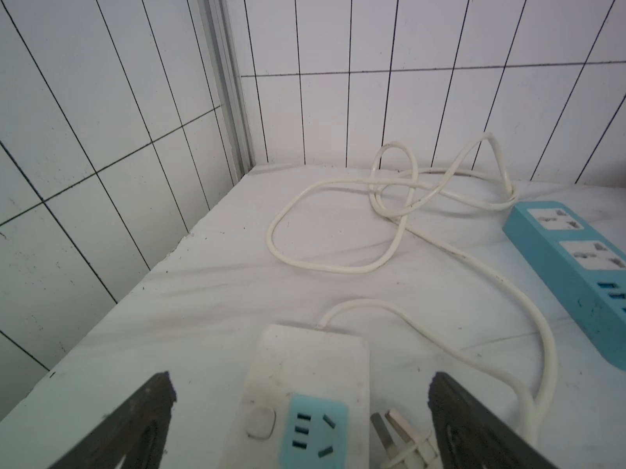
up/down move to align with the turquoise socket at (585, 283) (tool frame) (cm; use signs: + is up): -3
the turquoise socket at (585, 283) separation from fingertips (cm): 24
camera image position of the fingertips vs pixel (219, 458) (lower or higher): higher
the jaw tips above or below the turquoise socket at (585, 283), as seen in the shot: below
